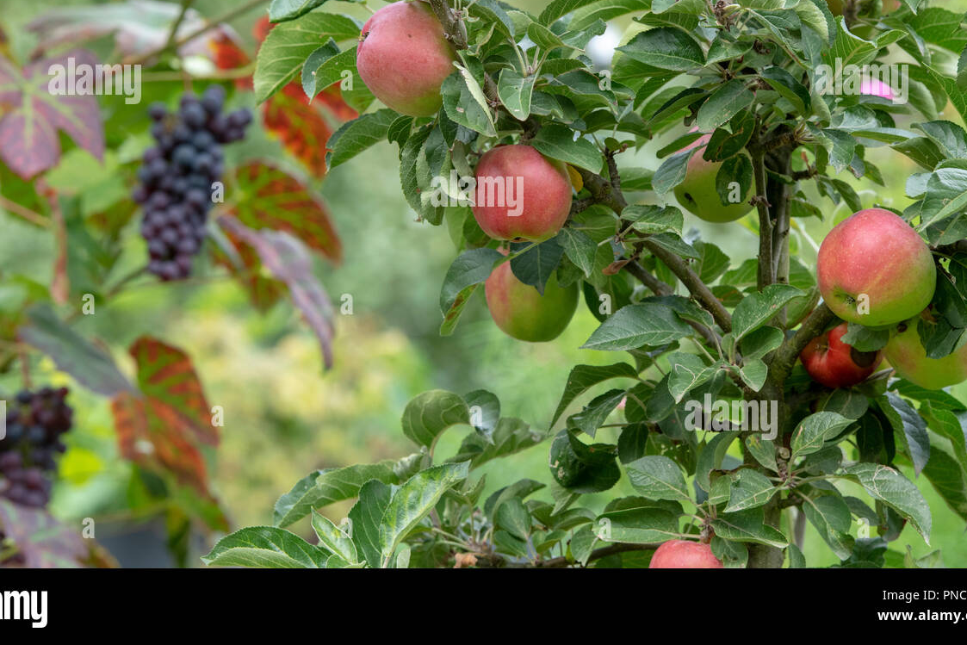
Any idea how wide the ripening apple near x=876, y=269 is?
6.6 centimeters.
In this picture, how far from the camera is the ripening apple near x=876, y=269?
80.7 centimeters.
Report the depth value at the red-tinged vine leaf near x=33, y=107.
129.9 centimeters.
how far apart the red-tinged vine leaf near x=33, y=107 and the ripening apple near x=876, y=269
78.2 centimeters.
